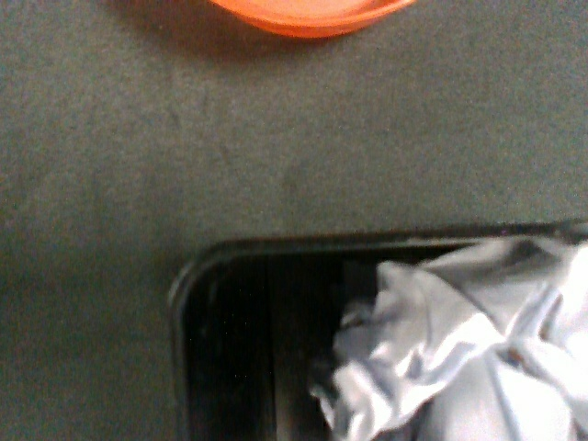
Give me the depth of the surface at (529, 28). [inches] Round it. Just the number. 8
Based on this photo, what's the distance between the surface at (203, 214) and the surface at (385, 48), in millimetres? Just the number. 87
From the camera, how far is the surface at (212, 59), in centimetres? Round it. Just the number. 20
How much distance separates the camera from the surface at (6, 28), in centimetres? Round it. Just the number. 20
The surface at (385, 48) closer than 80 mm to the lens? no
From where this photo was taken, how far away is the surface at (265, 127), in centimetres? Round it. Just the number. 20
